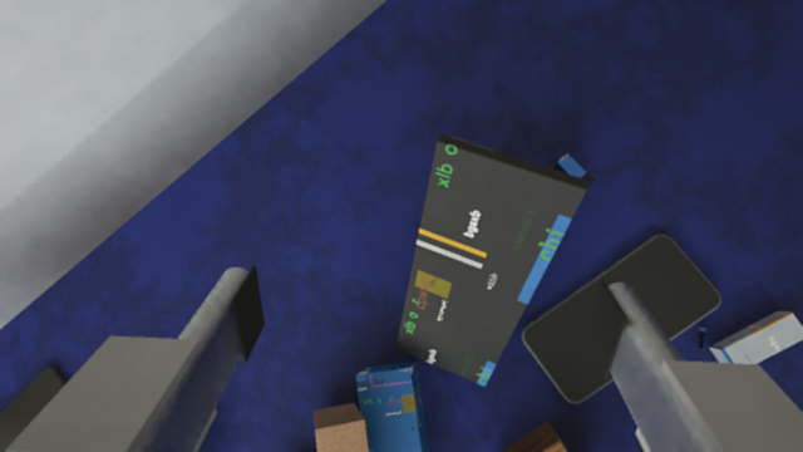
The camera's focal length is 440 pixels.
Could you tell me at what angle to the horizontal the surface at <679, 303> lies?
Roughly 0°.
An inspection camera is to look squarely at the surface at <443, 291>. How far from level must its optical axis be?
Roughly 40°.
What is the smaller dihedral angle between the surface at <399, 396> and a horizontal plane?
Roughly 0°.
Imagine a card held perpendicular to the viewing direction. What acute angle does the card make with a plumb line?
Roughly 77°.
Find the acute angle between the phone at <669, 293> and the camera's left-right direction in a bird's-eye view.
Roughly 35°.
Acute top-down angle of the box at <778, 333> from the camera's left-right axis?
Roughly 29°.
